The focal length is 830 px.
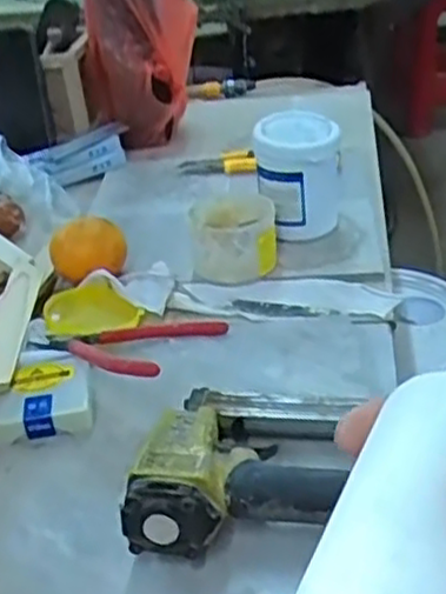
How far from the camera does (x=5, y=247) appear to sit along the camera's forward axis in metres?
0.781

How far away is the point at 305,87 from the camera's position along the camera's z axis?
126.3 cm

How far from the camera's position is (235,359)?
0.639 meters

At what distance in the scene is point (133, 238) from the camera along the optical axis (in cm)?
89.1

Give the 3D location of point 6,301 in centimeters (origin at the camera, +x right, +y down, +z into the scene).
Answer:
(-17.9, 0.4, 68.5)

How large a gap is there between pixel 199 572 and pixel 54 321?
282 mm

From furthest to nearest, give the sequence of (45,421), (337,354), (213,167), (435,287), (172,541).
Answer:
(435,287) → (213,167) → (337,354) → (45,421) → (172,541)

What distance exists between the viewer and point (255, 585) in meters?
0.459

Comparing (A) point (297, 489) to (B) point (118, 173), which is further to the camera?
(B) point (118, 173)

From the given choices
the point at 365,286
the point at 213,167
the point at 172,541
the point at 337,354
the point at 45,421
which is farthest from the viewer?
the point at 213,167

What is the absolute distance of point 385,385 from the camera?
0.610 m

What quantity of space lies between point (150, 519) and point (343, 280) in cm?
33.7

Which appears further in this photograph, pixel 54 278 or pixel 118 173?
pixel 118 173

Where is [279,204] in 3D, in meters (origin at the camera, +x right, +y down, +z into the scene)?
(0.052, -0.085, 0.775)

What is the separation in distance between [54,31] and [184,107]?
0.621ft

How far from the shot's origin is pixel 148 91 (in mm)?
999

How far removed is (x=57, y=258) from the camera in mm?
749

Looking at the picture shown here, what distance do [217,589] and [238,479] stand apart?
0.204ft

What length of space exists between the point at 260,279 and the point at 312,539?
0.981 ft

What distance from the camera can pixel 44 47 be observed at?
3.354ft

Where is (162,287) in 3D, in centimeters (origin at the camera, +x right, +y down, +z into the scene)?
(-5.2, -0.8, 72.5)

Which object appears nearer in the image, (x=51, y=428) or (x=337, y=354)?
(x=51, y=428)

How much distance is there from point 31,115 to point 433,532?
2.964 ft
